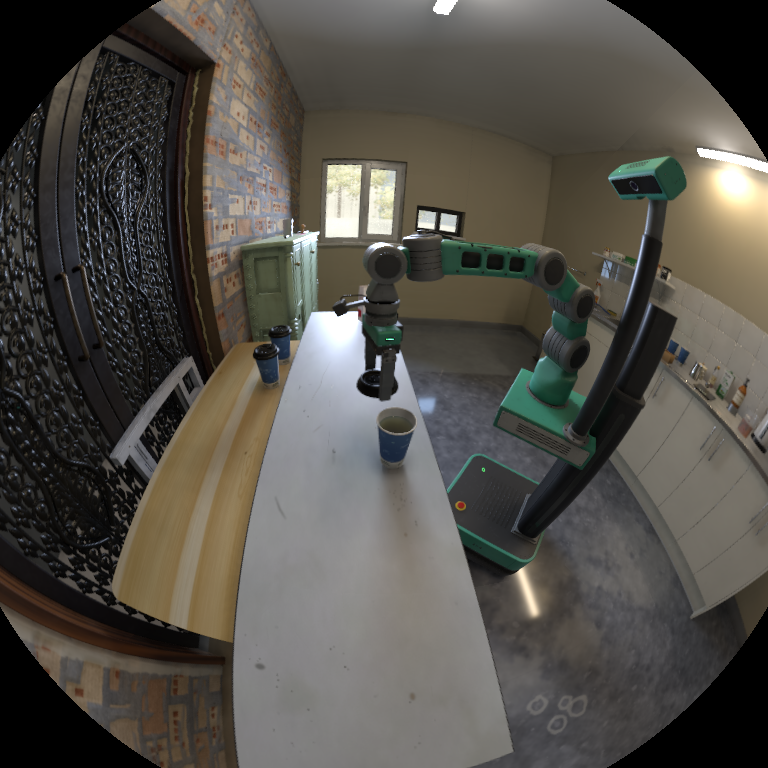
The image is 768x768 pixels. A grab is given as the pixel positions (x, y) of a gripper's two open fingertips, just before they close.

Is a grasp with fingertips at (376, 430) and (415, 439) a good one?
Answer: Yes

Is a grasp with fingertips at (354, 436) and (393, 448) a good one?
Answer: No

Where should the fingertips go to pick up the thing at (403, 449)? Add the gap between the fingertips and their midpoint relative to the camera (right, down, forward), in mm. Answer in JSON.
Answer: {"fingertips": [[375, 439], [414, 441]], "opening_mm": 86, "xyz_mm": [24, 122, 569]}

